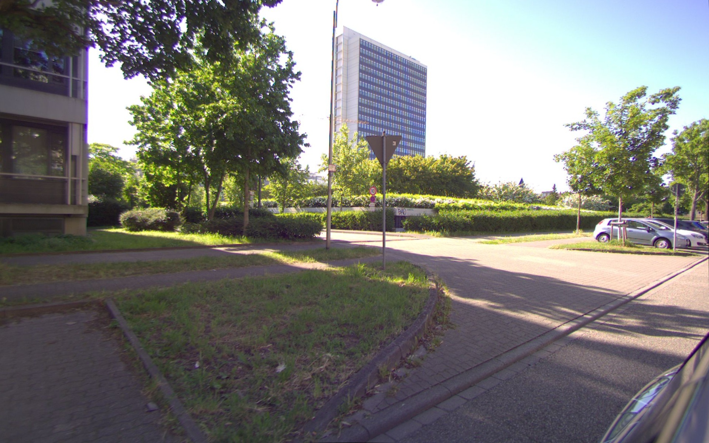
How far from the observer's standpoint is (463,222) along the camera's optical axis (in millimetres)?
22227

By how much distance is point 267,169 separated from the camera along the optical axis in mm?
14644

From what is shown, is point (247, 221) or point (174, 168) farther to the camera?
point (174, 168)

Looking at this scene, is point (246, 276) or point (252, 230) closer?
point (246, 276)

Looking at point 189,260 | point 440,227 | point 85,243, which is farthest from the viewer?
point 440,227

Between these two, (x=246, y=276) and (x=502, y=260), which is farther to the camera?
(x=502, y=260)

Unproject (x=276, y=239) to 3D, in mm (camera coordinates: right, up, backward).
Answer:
(-2708, -799, -13519)

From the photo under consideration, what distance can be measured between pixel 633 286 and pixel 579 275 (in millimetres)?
1172

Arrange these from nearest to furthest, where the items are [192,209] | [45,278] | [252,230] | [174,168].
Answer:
1. [45,278]
2. [252,230]
3. [174,168]
4. [192,209]

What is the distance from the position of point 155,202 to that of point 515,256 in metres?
21.8

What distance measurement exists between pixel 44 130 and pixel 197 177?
7.73 m

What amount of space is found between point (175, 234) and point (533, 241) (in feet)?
53.9

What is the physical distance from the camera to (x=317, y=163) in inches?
1126

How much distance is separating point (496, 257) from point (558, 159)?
9436mm

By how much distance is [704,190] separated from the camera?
3251cm

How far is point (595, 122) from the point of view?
1838 cm

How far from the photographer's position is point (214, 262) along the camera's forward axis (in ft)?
27.2

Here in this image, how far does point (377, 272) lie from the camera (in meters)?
7.63

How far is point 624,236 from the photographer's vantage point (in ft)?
64.1

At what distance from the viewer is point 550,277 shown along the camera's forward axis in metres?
8.77

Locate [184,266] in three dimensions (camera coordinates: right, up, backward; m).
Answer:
(-3.54, -1.01, -7.85)

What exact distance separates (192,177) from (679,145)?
33.3m

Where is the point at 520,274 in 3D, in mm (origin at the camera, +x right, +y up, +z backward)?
(4105, -1325, -8828)
